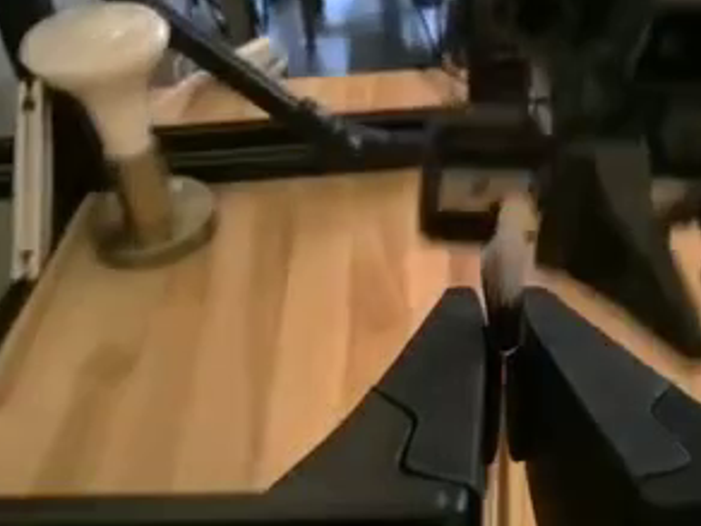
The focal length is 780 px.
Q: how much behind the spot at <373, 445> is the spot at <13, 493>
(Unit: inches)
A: The range offset of the spot at <13, 493> beyond the spot at <373, 445> is 15.5 inches.
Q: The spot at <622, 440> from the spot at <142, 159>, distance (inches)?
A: Taking depth into account, the spot at <622, 440> and the spot at <142, 159> are 21.7 inches apart.
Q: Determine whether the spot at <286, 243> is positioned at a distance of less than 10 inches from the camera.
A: nope
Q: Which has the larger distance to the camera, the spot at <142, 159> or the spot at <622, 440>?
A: Of the spot at <142, 159> and the spot at <622, 440>, the one sitting further away is the spot at <142, 159>.
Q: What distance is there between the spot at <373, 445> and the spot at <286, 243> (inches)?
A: The distance of the spot at <373, 445> from the spot at <286, 243> is about 21.2 inches.
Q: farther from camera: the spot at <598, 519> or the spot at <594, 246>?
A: Of the spot at <598, 519> and the spot at <594, 246>, the one with the larger depth is the spot at <594, 246>.
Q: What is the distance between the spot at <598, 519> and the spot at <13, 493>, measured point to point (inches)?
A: Measured in 3D, the distance from the spot at <598, 519> to the spot at <13, 493> is 17.8 inches.
